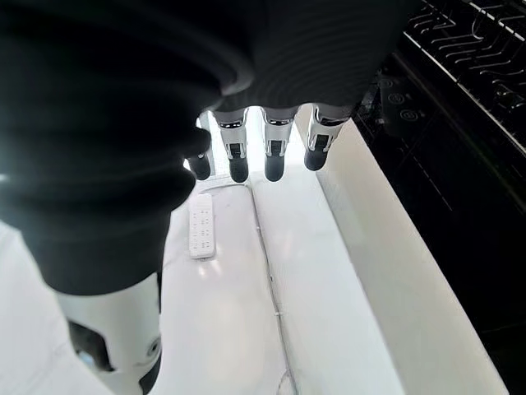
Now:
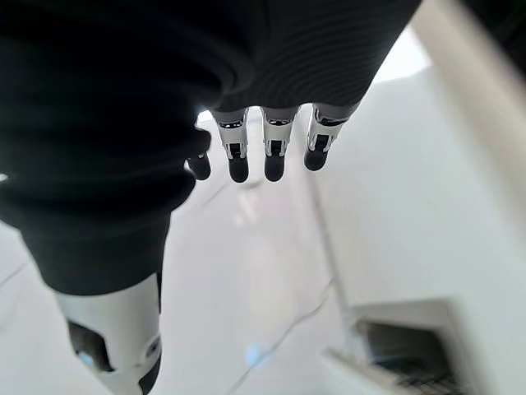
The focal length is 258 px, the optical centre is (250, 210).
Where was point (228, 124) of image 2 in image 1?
on the gripper
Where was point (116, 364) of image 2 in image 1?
on the gripper
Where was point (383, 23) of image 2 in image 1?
on the gripper
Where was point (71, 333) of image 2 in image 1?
on the gripper
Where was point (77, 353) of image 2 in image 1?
on the gripper
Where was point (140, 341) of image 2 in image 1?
on the gripper
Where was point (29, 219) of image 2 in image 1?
on the gripper
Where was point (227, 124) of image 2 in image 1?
on the gripper
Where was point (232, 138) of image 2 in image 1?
on the gripper
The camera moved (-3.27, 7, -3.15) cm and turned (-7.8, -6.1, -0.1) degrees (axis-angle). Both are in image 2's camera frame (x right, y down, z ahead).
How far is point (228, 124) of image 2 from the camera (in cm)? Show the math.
In image 1: it moves with the camera, so can't triangulate
Estimated depth ≈ 14.5 cm
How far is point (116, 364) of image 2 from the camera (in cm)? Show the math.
In image 1: it moves with the camera, so can't triangulate
Estimated depth ≈ 7.3 cm
